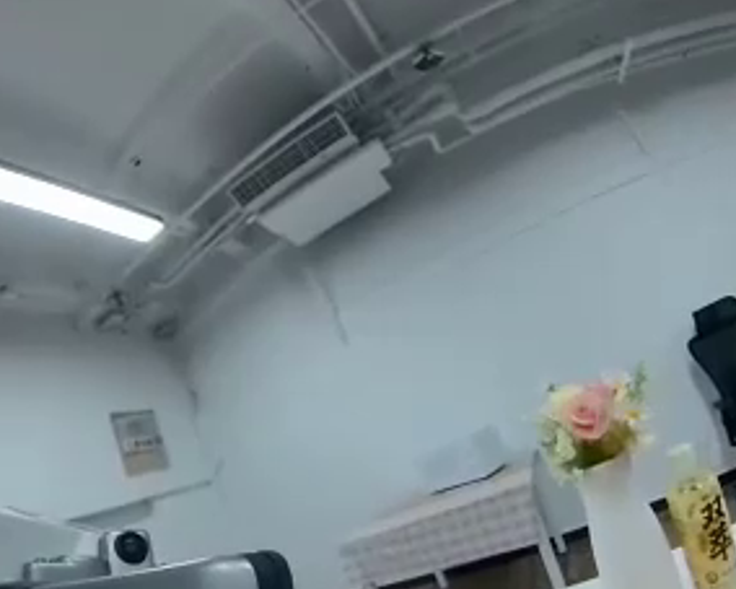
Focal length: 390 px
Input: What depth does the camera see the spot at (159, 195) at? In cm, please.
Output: ~280.6 centimeters.
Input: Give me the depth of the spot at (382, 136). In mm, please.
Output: ~2567 millimeters.
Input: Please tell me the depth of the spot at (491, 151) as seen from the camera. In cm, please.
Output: ~278.1 centimeters.
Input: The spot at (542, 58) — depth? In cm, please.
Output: ~259.4 centimeters.
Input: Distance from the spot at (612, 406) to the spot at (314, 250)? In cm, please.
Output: ~301.3 centimeters.
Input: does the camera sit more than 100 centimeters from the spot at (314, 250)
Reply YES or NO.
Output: YES.
